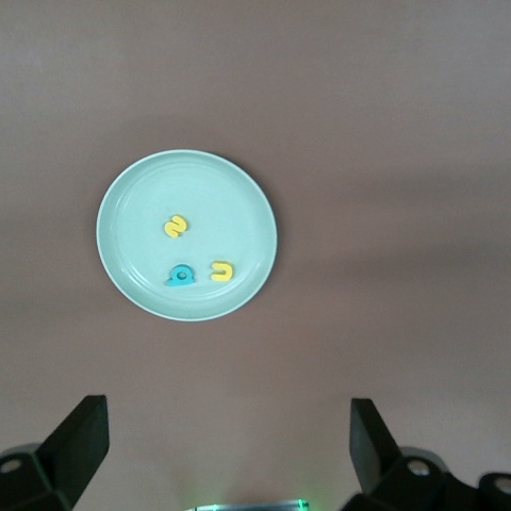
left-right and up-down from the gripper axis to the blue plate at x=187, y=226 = 2.7 inches left / 2.3 inches up
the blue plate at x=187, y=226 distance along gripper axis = 12.6 inches
